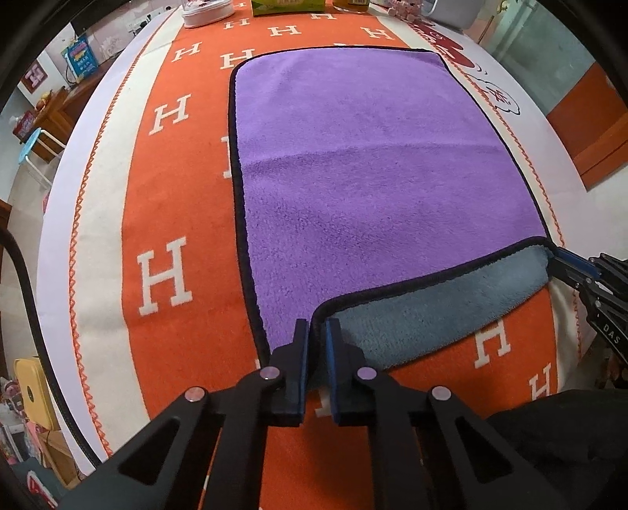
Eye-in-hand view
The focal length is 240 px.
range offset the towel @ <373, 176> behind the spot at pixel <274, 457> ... 4.2 cm.
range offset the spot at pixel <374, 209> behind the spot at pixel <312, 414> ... 2.6 cm.
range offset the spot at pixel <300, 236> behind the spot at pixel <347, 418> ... 8.8 cm.
